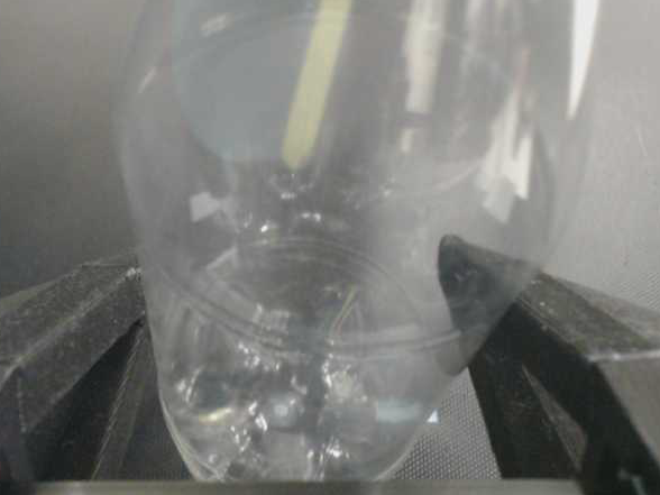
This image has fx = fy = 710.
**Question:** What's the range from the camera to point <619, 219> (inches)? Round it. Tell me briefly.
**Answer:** Looking through the camera, point <619, 219> is about 8 inches away.

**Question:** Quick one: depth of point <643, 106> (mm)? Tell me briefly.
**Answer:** The distance between the lens and point <643, 106> is 224 millimetres.

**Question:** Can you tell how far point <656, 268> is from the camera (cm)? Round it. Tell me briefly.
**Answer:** Measured from the camera, point <656, 268> is 19 centimetres away.

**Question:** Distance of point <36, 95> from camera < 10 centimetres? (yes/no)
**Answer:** No.

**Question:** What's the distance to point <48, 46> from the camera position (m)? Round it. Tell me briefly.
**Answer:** Point <48, 46> has a depth from the camera of 0.22 metres.

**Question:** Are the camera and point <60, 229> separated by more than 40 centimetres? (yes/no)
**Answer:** No.

